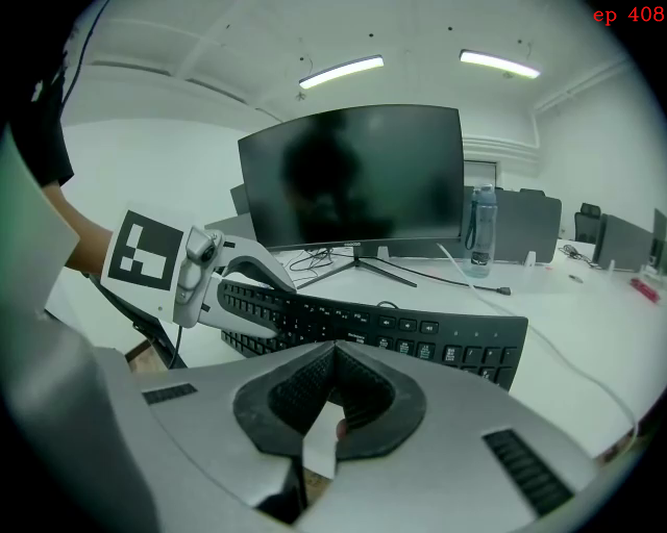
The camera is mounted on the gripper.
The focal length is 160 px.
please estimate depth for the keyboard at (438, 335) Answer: It's 113 mm away.
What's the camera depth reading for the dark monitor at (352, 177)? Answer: The dark monitor at (352, 177) sits about 363 mm away.
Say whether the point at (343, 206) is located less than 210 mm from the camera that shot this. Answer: nope
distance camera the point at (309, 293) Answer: Approximately 421 mm.
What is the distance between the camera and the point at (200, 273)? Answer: Approximately 119 mm.
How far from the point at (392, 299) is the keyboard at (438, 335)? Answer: About 240 mm.
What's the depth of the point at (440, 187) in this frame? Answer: Depth: 336 mm.
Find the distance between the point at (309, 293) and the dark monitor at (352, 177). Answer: roughly 324 mm
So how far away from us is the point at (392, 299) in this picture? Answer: 348 mm or so.
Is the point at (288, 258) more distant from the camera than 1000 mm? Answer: nope
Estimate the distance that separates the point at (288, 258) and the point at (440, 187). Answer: Around 664 mm.
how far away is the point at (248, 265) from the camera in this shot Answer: I'd say 182 mm.
